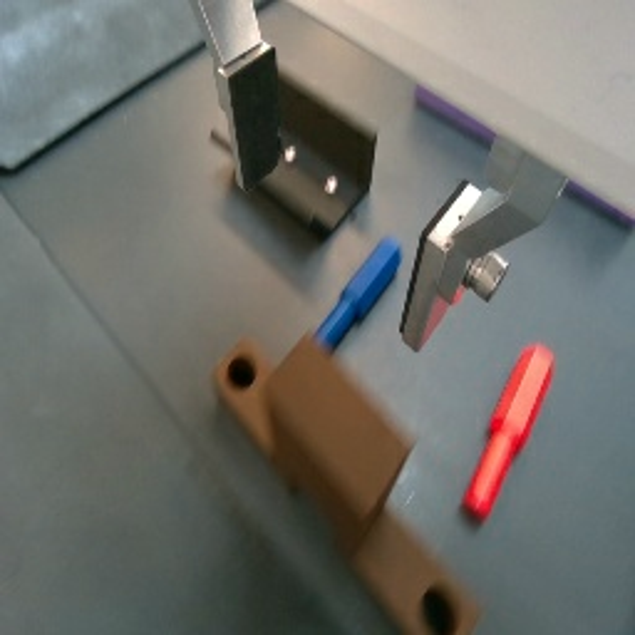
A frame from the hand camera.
| the surface at (147, 197) distance from lens | 359 millimeters |
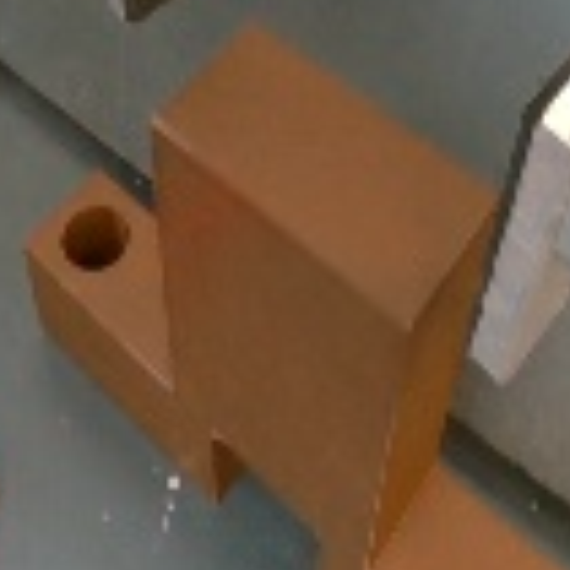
| the surface at (323, 57) distance from lens | 258 millimeters |
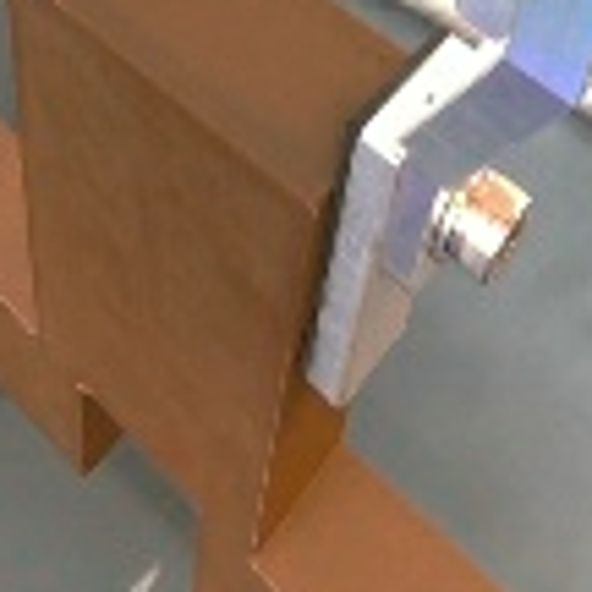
| the surface at (364, 309) distance from lens | 130 millimeters |
